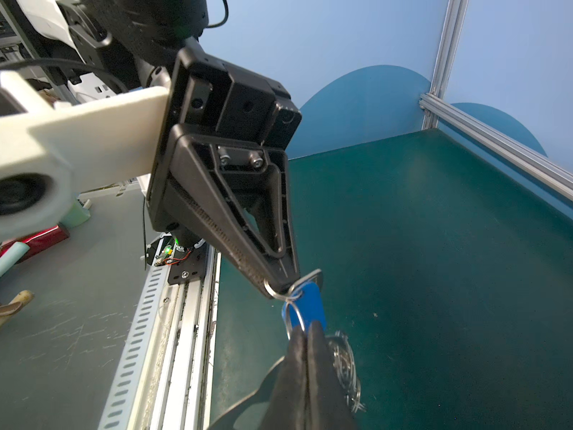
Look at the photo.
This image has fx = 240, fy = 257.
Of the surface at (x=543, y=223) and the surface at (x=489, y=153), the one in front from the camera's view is the surface at (x=543, y=223).
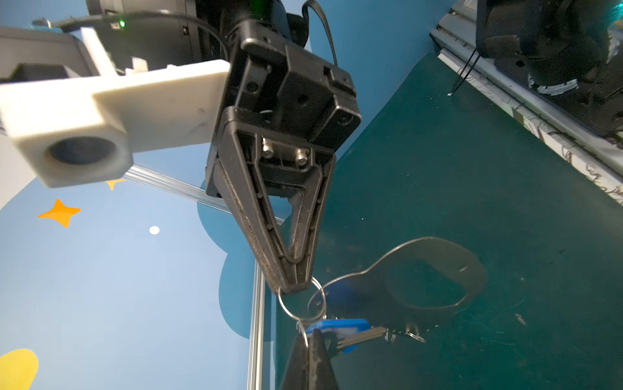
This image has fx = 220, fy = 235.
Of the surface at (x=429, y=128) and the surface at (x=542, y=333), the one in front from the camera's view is the surface at (x=542, y=333).
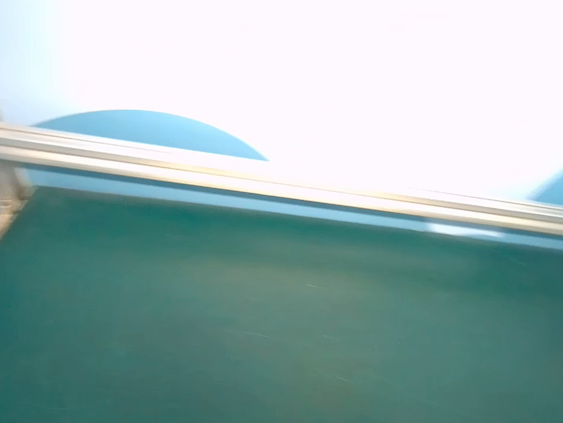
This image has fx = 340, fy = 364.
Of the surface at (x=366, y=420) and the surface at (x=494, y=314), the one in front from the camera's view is the surface at (x=366, y=420).
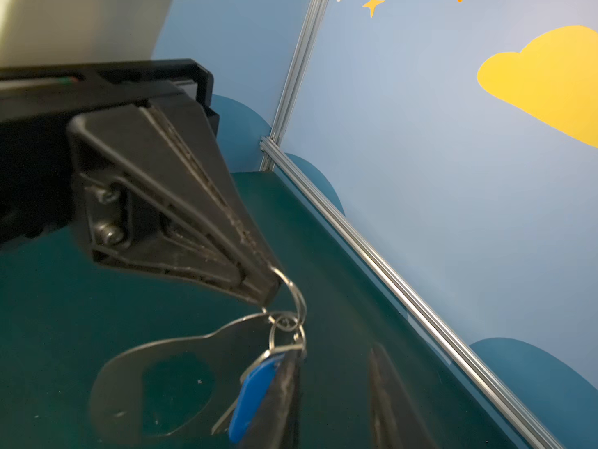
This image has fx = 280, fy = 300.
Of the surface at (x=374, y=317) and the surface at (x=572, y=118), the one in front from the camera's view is the surface at (x=572, y=118).
